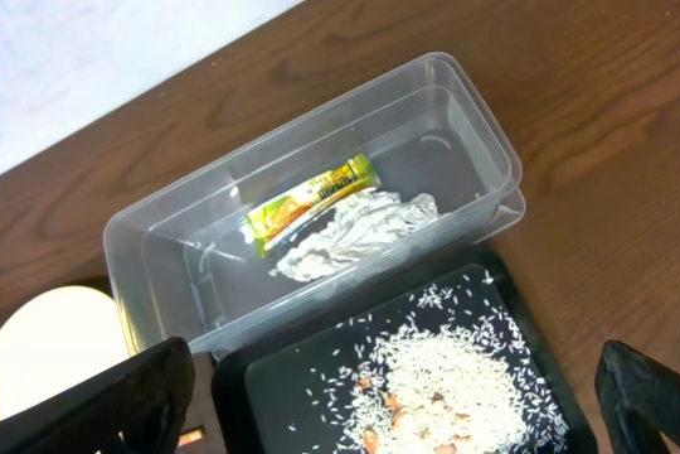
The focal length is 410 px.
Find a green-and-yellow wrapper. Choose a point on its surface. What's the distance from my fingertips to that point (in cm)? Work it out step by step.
Where the fingertips would meet: at (388, 375), depth ≈ 9.5 cm
Green-and-yellow wrapper: at (282, 215), depth ≈ 39.3 cm
Ahead = object depth - fingertip depth = 39.3 - 9.5 = 29.8 cm
Right of the fingertips ≈ -10.2 cm
Down from the fingertips ≈ -4.5 cm
Distance = √(ahead² + right² + down²) = √(29.8² + (-10.2)² + (-4.5)²) = 31.8 cm
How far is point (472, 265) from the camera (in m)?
0.370
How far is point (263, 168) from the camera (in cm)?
35.8
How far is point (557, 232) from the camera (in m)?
0.367
